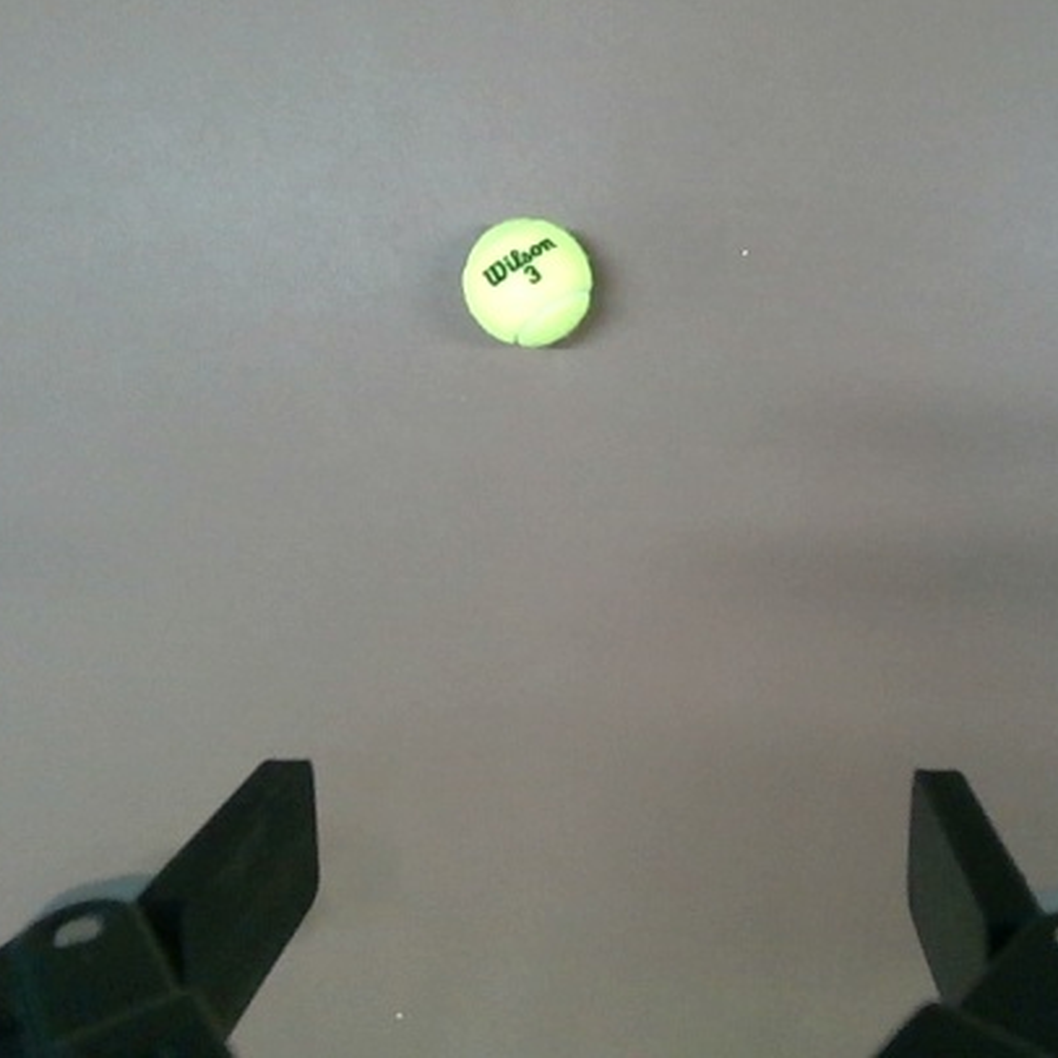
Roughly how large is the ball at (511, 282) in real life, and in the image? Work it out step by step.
Physical size ≈ 6.9 cm
Edges: (462, 282), (592, 282)
Size in the image = 592 − 462 = 130 px
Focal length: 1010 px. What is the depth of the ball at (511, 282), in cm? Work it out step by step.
Distance from the camera = focal length × physical size / size in the image = 1010 × 6.9 / 130 = 53.6 cm
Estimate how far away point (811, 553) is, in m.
0.612
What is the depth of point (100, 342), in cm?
58.5
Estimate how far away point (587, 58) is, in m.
0.569
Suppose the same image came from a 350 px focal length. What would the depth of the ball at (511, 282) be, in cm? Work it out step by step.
Distance from the camera = focal length × physical size / size in the image = 350 × 6.9 / 130 = 18.6 cm
